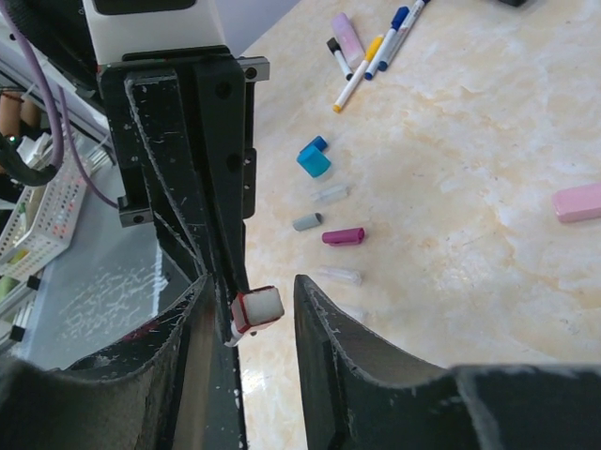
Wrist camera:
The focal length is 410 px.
| measured depth of the spot at (586, 166) | 29.7 cm. |
| estimated depth of the spot at (162, 20) | 16.7 cm. |
| distance camera to the spot at (324, 396) | 8.6 cm. |
| the spot at (366, 112) depth | 46.6 cm. |
| the spot at (462, 346) vs the spot at (417, 118) farther | The spot at (417, 118). |
| the spot at (412, 411) distance from lens | 4.7 cm. |
| point-to-point distance the spot at (412, 411)–the spot at (417, 118) | 40.3 cm. |
